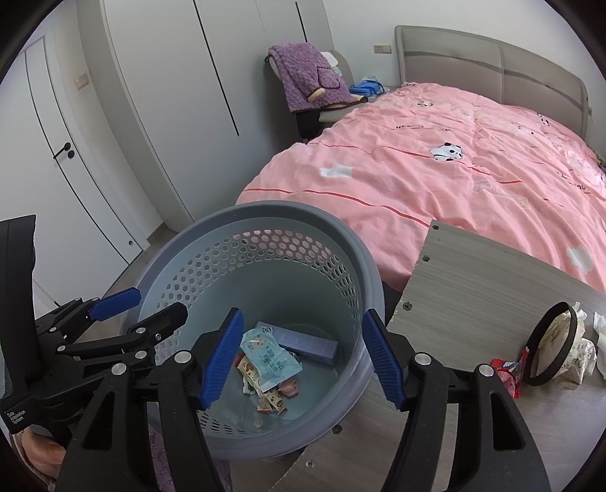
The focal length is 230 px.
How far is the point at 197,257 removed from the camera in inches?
11.19

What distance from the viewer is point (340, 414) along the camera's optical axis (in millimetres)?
117

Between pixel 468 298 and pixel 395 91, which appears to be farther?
pixel 395 91

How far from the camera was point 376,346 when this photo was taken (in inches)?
3.67

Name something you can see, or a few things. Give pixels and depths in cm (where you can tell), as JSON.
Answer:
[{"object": "black ring", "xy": [553, 344]}, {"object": "grey-blue perforated basket", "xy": [265, 208], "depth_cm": 26.8}, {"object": "red wrapper", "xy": [508, 371]}, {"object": "long pale box", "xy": [303, 343], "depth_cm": 36.1}, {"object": "wooden table", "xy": [474, 273], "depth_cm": 17.8}, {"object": "light-blue wipes packet", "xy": [271, 360], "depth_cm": 32.7}]

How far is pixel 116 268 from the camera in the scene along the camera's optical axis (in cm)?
127.4

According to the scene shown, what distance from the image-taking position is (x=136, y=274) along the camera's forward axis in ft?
4.180

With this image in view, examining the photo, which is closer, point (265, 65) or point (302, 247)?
point (302, 247)

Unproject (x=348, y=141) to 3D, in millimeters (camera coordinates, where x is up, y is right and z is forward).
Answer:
(327, 131, 614)

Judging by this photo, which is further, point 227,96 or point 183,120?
point 227,96

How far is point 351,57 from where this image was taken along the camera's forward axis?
1.665m

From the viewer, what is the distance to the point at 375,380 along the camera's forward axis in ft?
0.473

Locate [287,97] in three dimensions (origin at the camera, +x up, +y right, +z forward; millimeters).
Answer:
(887, -93, 1109)

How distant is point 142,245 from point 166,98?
107.6 cm

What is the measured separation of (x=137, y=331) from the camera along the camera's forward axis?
11.0 cm

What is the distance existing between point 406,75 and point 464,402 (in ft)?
7.341

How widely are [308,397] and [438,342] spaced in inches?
10.37

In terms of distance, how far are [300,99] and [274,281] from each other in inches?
46.76
